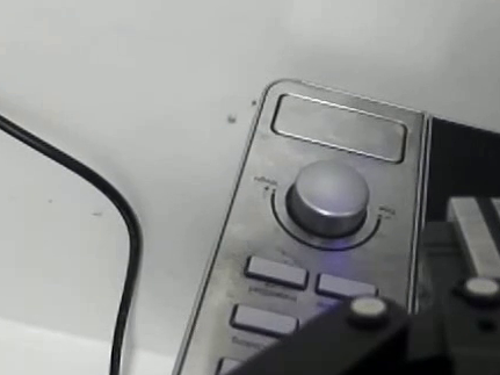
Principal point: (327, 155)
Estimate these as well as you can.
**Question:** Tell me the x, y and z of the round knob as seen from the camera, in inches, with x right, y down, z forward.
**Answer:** [0.0, 0.6, 12.3]

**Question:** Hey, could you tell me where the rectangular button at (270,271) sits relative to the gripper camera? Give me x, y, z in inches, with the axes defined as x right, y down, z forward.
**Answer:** [-0.8, 1.7, 11.6]

